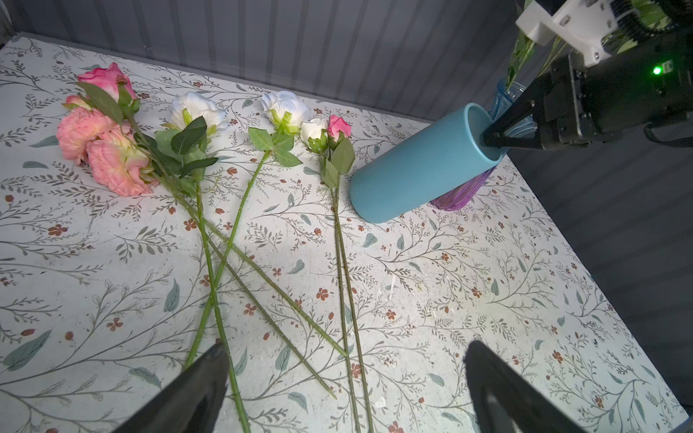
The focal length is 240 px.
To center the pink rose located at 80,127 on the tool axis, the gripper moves 31.3 cm left and 4.8 cm up.
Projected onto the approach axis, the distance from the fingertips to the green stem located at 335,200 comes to 33.3 cm.
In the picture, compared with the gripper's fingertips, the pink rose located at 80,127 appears higher.
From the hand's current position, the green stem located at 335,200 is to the left.
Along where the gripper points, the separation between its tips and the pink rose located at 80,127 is 24.5 cm.
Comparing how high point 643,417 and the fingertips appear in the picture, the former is lower.
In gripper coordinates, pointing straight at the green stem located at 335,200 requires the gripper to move down.
